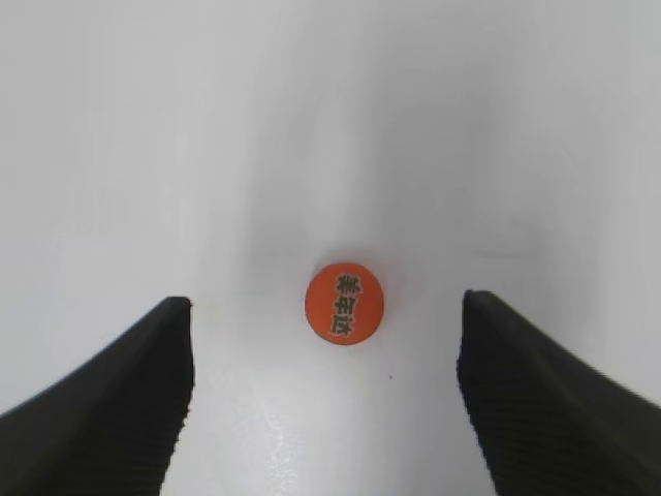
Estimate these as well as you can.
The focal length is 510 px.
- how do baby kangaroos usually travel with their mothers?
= in the mother's pouch
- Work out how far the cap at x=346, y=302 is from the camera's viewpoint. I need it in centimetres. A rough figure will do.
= 17
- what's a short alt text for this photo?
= small round object between two dark gripper fingers
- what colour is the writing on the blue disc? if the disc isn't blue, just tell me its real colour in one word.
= orange
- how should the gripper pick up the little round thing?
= center it, then close gently on its sides
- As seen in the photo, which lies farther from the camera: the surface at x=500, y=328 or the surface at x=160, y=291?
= surface at x=160, y=291
